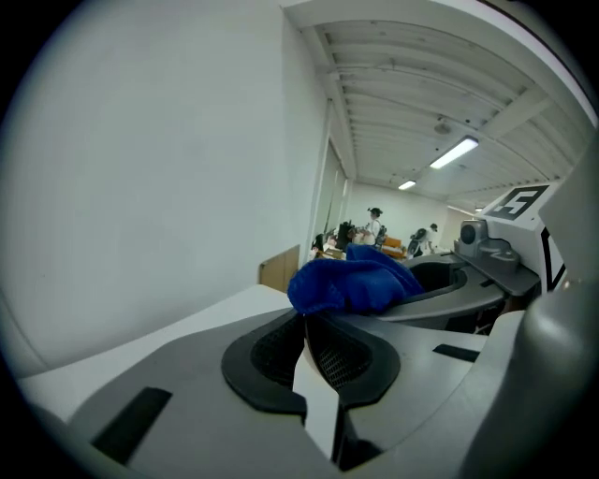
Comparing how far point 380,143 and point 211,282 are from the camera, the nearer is point 211,282.
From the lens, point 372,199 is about 441 cm away.
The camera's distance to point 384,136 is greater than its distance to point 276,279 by 87 cm.
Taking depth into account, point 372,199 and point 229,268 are 487 cm apart.
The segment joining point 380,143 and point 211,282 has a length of 327 cm.
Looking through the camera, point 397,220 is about 432 cm away.
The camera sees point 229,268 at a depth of 64 cm.
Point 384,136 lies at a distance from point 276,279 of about 281 cm.
